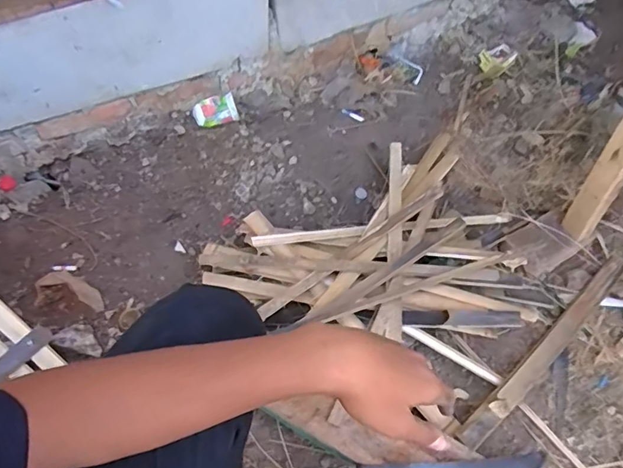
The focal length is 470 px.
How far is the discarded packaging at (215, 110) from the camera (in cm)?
108.6
